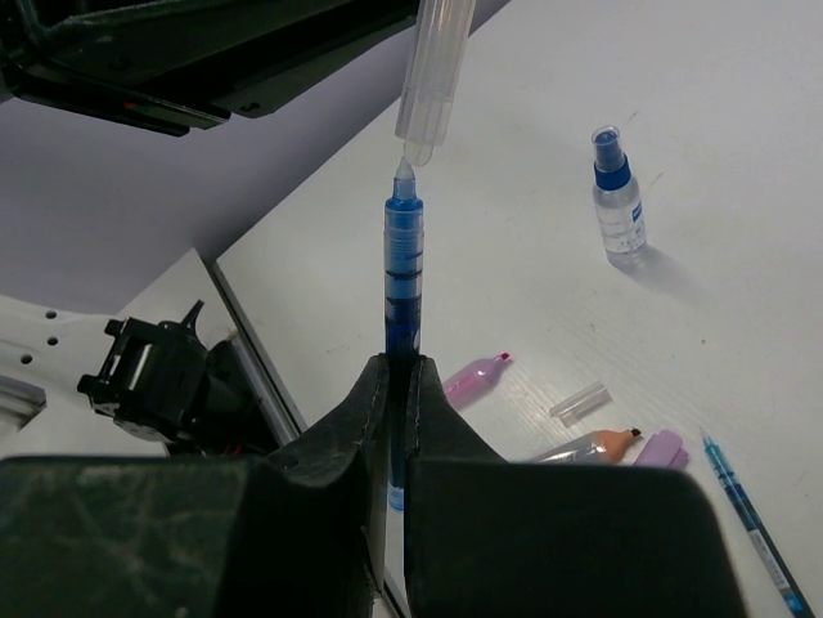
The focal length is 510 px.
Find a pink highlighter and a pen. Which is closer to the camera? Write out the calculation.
Pink highlighter: pixel (481, 374), depth ≈ 40.7 cm
Pen: pixel (764, 546), depth ≈ 28.1 cm
Compare the depths: 28.1 < 40.7
Answer: pen
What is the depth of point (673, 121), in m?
0.468
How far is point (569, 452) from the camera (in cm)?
34.8
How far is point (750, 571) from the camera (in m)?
0.282
